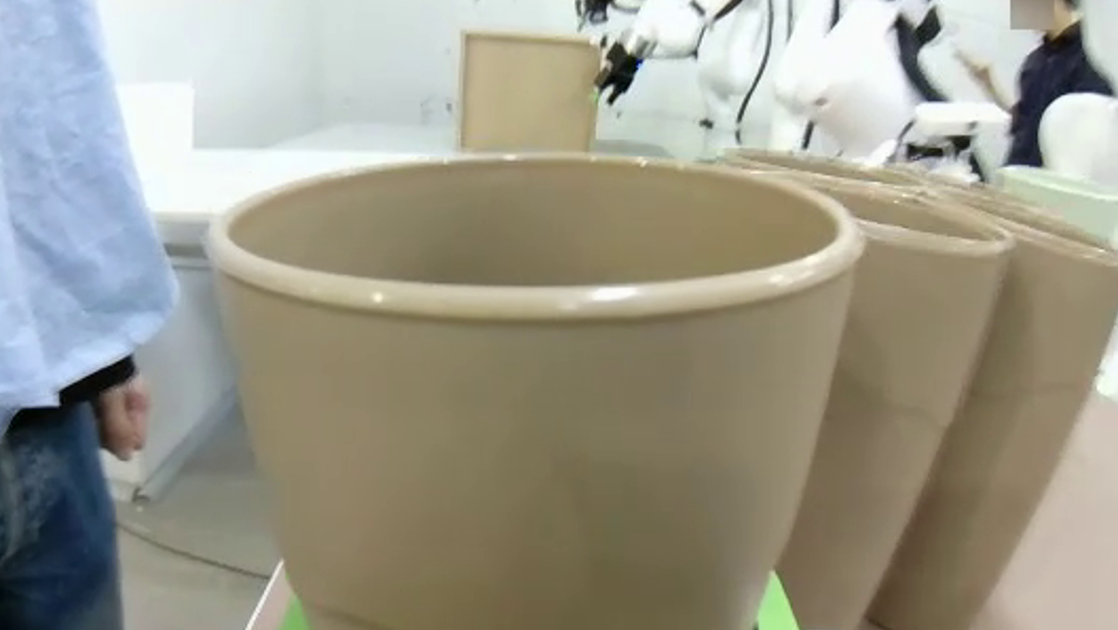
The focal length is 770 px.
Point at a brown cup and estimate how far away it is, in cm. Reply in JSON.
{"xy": [535, 379], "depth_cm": 5.9}
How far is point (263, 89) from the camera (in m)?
2.55
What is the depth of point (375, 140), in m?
2.44
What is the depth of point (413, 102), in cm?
327.8
